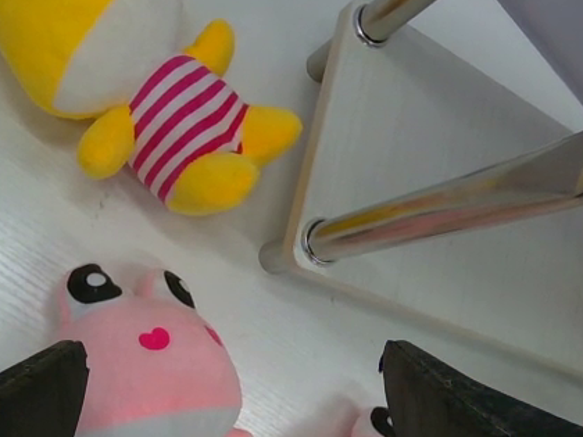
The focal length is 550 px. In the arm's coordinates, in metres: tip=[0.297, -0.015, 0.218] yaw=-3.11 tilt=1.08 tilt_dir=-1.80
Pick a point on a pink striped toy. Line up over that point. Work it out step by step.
Pink striped toy: pixel (154, 396)
Going straight down, the gripper lands at: (128, 358)
Gap right in the picture ~ 0.011 m
Gap up in the picture ~ -0.018 m
Picture right, in the arm's axes = (cos(yaw), sin(yaw)) = (cos(-3.11), sin(-3.11)) = (-1.000, -0.032)
Picture up, in the arm's axes = (-sin(yaw), cos(yaw)) = (0.032, -1.000)
Move = gap right * picture right + gap up * picture up = 0.011 * (-1.000, -0.032) + (-0.018) * (0.032, -1.000) = (-0.012, 0.018) m
New position = tip + move = (0.297, -0.015) + (-0.012, 0.018) = (0.285, 0.003) m
Distance to move = sqrt((-0.012)**2 + 0.018**2) = 0.022 m
Lined up to begin with (within 0.02 m)? 0.022 >= 0.02, so no
